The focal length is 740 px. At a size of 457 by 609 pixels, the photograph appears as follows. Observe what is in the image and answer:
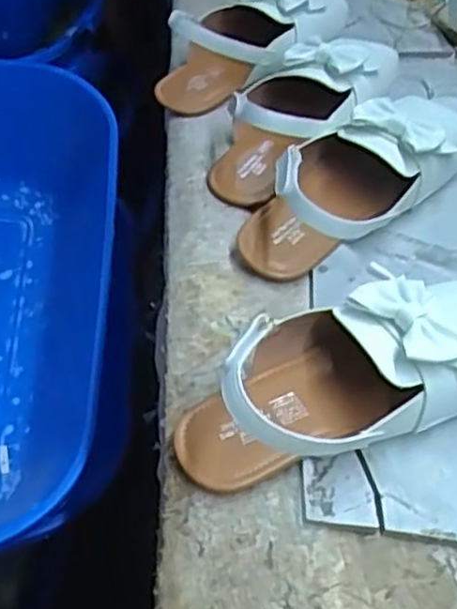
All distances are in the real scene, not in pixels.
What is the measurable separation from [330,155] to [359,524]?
0.28 meters

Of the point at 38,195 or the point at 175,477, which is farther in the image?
the point at 38,195

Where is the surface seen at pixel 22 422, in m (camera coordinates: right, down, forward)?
(-0.229, 0.131, 0.820)

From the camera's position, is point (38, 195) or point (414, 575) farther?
point (38, 195)

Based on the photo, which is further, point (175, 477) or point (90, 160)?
point (90, 160)

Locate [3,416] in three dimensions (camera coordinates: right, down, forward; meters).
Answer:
(-0.251, 0.124, 0.821)

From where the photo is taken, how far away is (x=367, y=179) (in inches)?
21.78

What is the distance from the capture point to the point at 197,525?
381 mm

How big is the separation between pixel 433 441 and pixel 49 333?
0.58 m

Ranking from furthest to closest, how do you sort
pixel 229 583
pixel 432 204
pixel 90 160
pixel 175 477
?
pixel 90 160 > pixel 432 204 > pixel 175 477 > pixel 229 583

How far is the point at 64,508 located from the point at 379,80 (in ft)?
1.54

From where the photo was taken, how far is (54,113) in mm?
916

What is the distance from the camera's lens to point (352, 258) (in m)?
0.51

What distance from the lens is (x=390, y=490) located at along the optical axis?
1.295 feet

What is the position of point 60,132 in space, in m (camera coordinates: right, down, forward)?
(-0.215, -0.220, 0.934)

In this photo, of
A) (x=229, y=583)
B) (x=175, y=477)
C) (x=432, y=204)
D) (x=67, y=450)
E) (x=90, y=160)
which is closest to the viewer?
(x=229, y=583)

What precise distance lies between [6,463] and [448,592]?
0.55 metres

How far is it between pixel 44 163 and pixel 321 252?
0.57m

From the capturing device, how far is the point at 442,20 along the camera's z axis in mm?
712

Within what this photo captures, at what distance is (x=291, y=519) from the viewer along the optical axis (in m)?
0.39

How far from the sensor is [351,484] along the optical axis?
39.6cm

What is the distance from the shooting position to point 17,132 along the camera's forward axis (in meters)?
0.94

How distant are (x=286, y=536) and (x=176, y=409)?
95 mm
